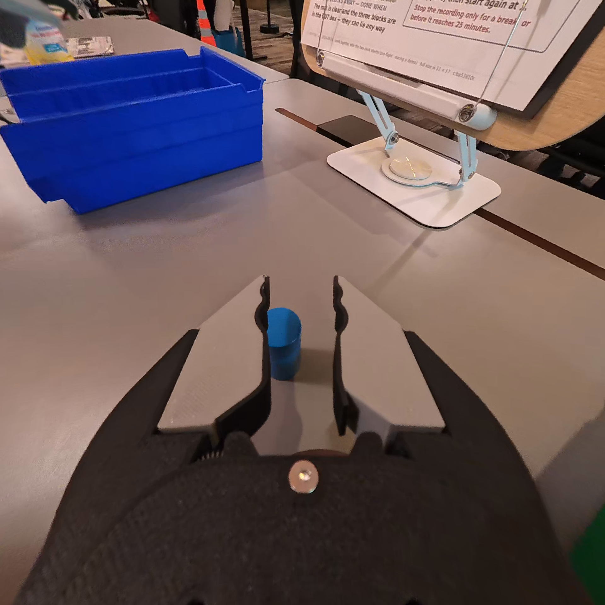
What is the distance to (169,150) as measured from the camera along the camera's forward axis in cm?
32.2

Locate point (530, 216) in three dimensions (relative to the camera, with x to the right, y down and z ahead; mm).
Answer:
(300, -113, 334)

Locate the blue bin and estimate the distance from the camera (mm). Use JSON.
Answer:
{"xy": [131, 137], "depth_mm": 289}

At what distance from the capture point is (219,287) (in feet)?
0.84

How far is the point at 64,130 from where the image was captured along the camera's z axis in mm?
254

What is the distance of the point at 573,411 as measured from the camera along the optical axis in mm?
192

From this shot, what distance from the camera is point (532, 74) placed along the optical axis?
0.598 ft

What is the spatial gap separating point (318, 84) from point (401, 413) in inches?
61.56

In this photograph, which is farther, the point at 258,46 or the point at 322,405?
the point at 258,46

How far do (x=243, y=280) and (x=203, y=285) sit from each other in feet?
0.13

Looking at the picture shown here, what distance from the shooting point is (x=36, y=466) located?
167 millimetres

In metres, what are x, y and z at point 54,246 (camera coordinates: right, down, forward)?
(-0.281, -0.063, 0.287)

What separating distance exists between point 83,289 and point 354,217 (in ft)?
1.02

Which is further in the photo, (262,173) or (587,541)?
(262,173)

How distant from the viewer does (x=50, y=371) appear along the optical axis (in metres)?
0.20

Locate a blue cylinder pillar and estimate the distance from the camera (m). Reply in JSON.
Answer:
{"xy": [283, 343], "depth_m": 0.156}

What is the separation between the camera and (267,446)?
0.18 meters

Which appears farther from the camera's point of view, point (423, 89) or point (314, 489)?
point (423, 89)
